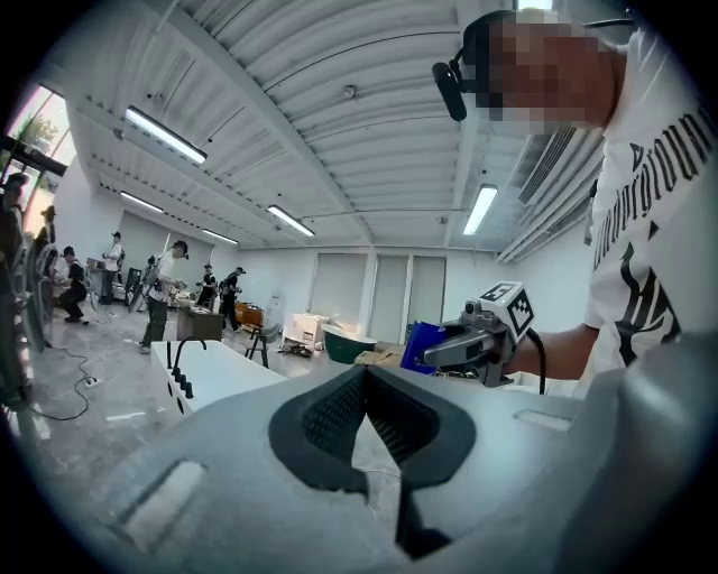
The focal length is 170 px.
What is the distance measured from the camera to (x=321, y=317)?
421.7cm

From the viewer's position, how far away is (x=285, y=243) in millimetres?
4929

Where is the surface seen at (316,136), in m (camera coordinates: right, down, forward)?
(-0.482, -1.651, 1.503)

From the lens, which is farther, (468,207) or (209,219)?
(209,219)

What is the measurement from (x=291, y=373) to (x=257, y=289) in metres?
3.707

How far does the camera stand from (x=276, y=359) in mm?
2971

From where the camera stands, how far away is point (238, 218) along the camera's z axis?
3725 mm

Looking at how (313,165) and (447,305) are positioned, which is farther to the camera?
(447,305)

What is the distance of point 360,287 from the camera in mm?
4372

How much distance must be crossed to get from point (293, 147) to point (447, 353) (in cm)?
216.8

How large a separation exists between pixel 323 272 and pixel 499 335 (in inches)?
186.66

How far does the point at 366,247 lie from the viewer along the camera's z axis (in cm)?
443.7

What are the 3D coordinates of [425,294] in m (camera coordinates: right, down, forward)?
(1.550, 0.245, 3.851)

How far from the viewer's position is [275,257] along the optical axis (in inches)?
202.96

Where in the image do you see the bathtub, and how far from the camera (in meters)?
(226, 376), 1.006 meters

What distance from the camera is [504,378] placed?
0.196 m

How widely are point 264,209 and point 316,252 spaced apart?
6.161ft

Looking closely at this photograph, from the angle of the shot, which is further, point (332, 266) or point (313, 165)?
point (332, 266)
